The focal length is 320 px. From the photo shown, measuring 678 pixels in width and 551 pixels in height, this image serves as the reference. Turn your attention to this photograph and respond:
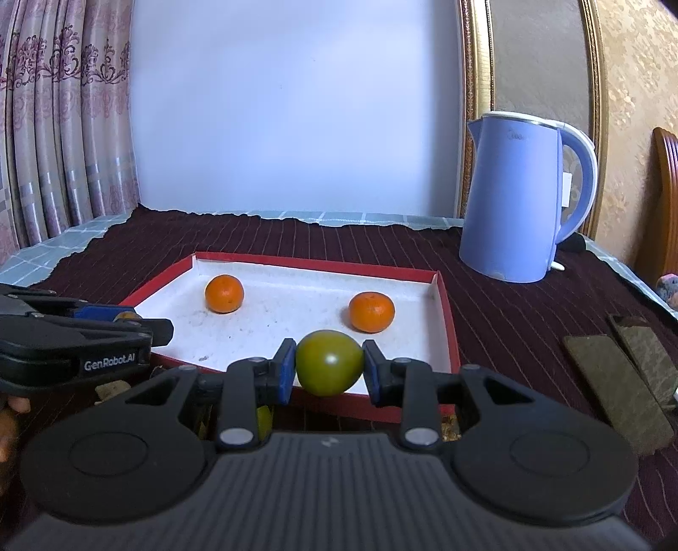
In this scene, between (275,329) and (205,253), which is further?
(205,253)

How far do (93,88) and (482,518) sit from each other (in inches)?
56.07

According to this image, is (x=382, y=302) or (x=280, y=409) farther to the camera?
(x=382, y=302)

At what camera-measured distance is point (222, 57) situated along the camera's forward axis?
824 mm

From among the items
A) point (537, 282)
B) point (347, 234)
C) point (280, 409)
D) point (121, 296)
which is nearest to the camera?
point (280, 409)

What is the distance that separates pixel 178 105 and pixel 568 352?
1.246 metres

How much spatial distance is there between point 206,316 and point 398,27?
863mm

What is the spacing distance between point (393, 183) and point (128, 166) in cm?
106.6

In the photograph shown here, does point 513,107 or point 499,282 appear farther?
point 513,107

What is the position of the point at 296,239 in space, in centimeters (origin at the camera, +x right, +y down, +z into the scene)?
(-5.8, -5.3, 54.0)

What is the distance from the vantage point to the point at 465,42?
0.558 meters

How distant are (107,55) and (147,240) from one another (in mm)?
1018

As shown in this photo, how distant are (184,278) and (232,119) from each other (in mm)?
740

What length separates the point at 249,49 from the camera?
31.28 inches

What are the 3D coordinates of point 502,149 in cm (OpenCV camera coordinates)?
(22.9, -16.2, 35.6)

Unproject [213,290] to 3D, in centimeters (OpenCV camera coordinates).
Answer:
(-12.6, 2.2, 32.2)

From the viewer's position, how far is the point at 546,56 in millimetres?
508

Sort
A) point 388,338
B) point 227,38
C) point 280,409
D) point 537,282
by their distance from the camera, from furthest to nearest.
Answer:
point 227,38 → point 537,282 → point 388,338 → point 280,409

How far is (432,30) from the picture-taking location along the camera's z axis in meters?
0.647

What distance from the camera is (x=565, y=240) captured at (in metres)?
0.481

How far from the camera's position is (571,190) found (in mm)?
624

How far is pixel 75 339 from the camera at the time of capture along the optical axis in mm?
94

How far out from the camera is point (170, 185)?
3.528 ft
